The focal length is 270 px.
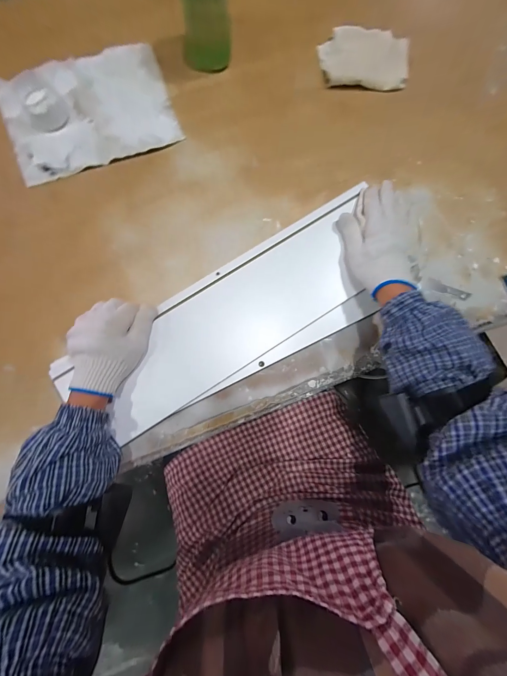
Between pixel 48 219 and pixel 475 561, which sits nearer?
pixel 475 561

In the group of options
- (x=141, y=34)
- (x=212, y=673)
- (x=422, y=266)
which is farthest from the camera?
(x=141, y=34)

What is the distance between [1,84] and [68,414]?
0.578 m

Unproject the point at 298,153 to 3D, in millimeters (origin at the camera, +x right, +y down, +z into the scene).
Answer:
(78, -321, 475)

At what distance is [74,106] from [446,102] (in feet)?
2.161

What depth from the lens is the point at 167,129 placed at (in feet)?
1.531

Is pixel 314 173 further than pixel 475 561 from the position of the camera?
Yes

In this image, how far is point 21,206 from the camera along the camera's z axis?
0.438 meters

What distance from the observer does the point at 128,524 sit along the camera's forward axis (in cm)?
113.2

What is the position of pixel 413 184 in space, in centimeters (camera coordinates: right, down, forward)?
(28.5, -27.3, 48.5)

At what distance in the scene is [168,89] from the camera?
18.84 inches

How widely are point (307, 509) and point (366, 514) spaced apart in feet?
0.273

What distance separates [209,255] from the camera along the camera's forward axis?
44.8cm

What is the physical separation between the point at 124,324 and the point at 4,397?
9.90 inches

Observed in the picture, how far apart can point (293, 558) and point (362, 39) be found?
80.9cm

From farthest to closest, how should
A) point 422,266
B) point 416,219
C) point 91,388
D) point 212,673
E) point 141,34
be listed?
point 141,34 → point 422,266 → point 416,219 → point 91,388 → point 212,673

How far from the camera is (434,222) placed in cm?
46.3

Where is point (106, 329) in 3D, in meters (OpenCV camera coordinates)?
(-0.185, -0.011, 0.342)

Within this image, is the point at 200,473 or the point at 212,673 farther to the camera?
the point at 200,473

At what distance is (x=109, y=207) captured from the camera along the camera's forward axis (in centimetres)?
45.7

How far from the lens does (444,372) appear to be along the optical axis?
0.971ft

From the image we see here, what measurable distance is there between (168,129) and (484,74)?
59.0cm

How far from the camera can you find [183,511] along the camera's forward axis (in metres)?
0.448
